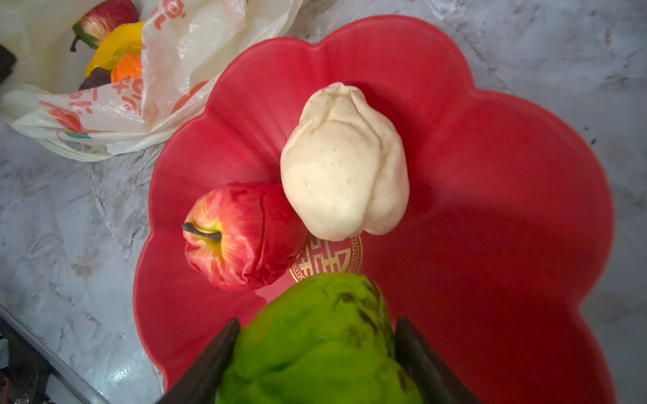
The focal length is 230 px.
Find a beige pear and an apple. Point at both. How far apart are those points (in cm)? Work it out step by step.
Beige pear: at (344, 164), depth ≈ 9.9 cm
Apple: at (242, 237), depth ≈ 11.5 cm
Gap in the image plane ≈ 6.0 cm
Depth gap = 11.5 - 9.9 = 1.6 cm
Total distance = √(gap in the image plane² + depth gap²) = √(6.0² + 1.6²) = 6.2 cm
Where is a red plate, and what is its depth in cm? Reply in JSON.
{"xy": [490, 174], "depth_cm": 10.9}
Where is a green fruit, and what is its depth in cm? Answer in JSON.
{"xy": [314, 349], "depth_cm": 6.5}
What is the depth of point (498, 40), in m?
0.144
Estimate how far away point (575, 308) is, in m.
0.082
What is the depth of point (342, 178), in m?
0.100
